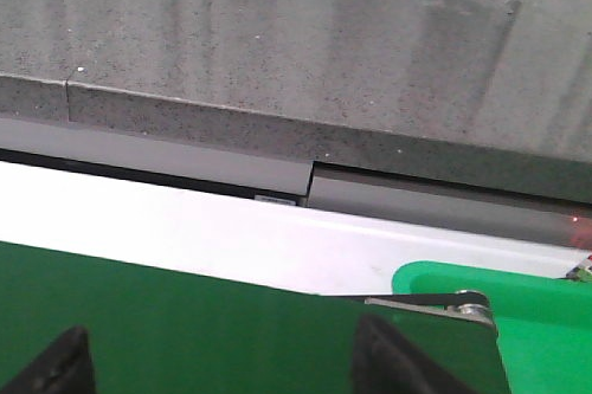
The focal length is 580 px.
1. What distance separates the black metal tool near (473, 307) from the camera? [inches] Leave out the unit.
14.2
